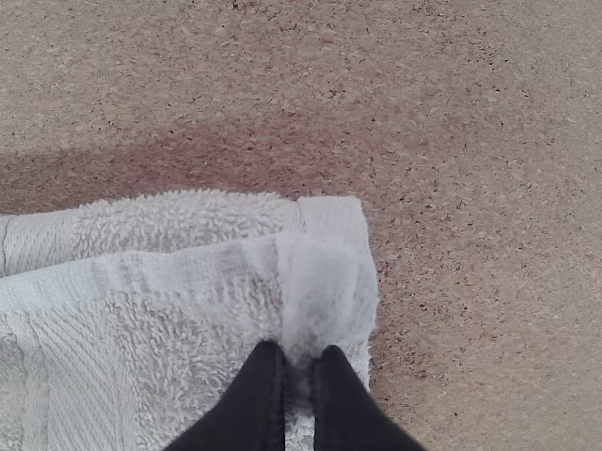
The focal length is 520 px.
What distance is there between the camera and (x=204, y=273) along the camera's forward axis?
97 millimetres

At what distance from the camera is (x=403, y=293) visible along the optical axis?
0.429 feet

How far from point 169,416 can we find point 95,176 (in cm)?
6.2

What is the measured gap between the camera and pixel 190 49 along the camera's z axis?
4.87 inches

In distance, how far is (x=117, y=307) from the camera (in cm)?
9.9

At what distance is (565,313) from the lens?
13.8 cm

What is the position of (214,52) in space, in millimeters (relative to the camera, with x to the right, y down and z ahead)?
(-24, -48, 124)

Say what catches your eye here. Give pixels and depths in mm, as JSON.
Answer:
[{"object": "towel", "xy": [189, 309], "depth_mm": 98}]

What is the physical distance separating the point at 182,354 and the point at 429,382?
0.068 m

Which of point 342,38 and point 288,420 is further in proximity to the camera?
point 342,38

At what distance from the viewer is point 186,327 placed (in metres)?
0.099

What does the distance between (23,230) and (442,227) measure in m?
0.105

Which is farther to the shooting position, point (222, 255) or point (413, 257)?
point (413, 257)

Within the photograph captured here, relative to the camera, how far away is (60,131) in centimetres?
11.9

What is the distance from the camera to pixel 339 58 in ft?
0.422

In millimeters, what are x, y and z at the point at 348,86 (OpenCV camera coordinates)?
(10, -39, 129)

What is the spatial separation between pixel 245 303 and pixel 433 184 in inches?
2.45
